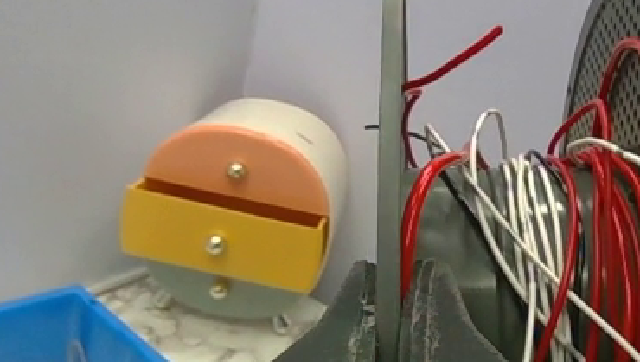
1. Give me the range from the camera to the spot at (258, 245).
Around 85.6 cm.
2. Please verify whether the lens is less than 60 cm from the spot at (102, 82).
no
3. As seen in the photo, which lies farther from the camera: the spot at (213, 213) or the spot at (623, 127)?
the spot at (213, 213)
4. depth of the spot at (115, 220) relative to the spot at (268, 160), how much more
Roughly 13.2 cm.
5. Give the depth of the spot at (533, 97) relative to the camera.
It's about 85.7 cm away.
